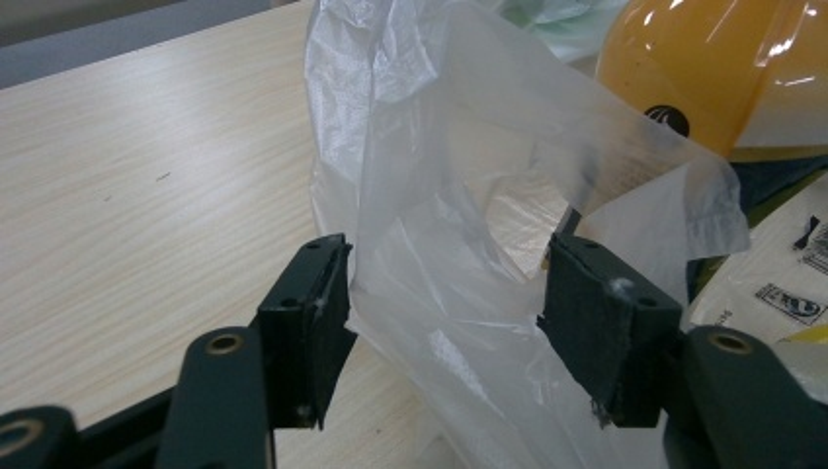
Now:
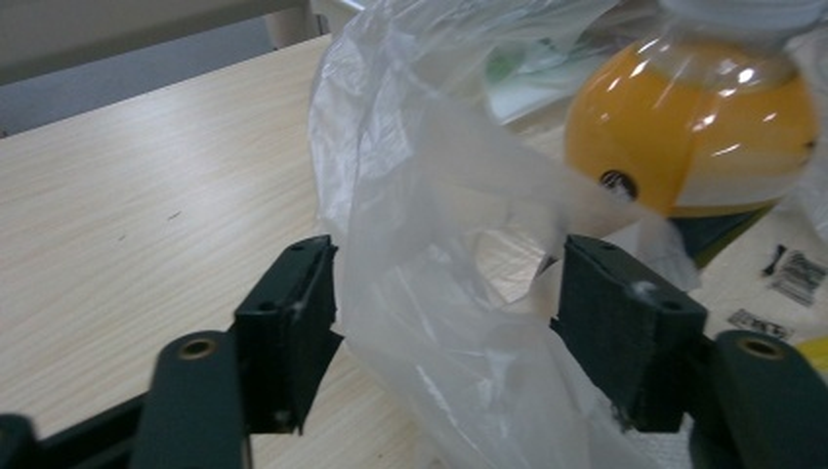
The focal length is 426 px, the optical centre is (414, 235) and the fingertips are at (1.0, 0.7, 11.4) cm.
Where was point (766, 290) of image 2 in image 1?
[797, 264]
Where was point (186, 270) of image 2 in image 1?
[175, 233]
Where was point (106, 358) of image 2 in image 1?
[91, 321]
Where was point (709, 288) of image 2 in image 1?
[739, 259]
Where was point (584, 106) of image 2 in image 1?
[621, 39]
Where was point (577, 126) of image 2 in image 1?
[613, 59]
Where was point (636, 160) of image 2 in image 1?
[688, 94]
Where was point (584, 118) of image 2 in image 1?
[622, 50]
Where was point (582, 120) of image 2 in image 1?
[620, 52]
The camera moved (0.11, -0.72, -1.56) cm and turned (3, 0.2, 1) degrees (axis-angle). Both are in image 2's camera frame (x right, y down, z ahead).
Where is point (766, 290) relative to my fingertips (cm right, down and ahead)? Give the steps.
Same point in image 1: (797, 264)
Lens distortion: small
With the camera's turn undone = (797, 264) rotated by (-3, -0.2, -1) degrees = (797, 280)
Disparity in x = 797 - 766 = 31 px
Pixels from centre = 797 - 414 = 383 px
Depth = (focal length * move right - pixels from centre * move ahead) / disparity = (426 * 0.11 - 383 * (-1.56)) / 31 = (46.86 - (-597.48)) / 31 = 644.34 / 31 = 20.8 cm
Right of the camera ≈ 17.4 cm
Down from the camera ≈ 2.7 cm
Offset = (right, down, depth) - fingertips = (17.4, 2.7, 20.8) - (1.0, 0.7, 11.4) = (16.4, 2.0, 9.4) cm
Would the fingertips close on that exact spot? no
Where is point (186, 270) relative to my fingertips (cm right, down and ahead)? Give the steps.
Same point in image 1: (175, 233)
Lens distortion: small
With the camera's turn undone = (175, 233) rotated by (-3, -0.2, -1) degrees = (173, 260)
Disparity in x = 173 - 186 = -13 px
Pixels from centre = 173 - 414 = -241 px
Depth = (focal length * move right - pixels from centre * move ahead) / disparity = (426 * 0.11 - (-241) * (-1.56)) / (-13) = (46.86 - 375.96) / (-13) = -329.1 / (-13) = 25.3 cm
Right of the camera = (x - centre x) * depth / focal length = (186 - 414) * 25.3 / 426 = -13.5 cm
Down from the camera = (y - centre y) * depth / focal length = (270 - 235) * 25.3 / 426 = 2.1 cm
Offset = (right, down, depth) - fingertips = (-13.5, 2.1, 25.3) - (1.0, 0.7, 11.4) = (-14.5, 1.4, 13.9) cm
Would the fingertips close on that exact spot? no
